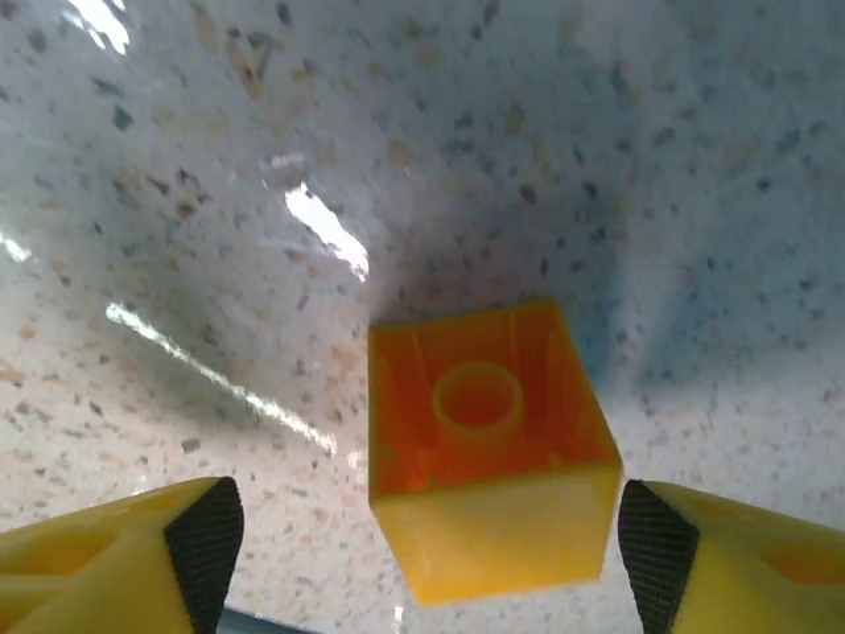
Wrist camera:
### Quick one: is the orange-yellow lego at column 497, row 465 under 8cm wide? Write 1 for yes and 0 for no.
1

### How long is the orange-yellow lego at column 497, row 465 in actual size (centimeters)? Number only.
4.7

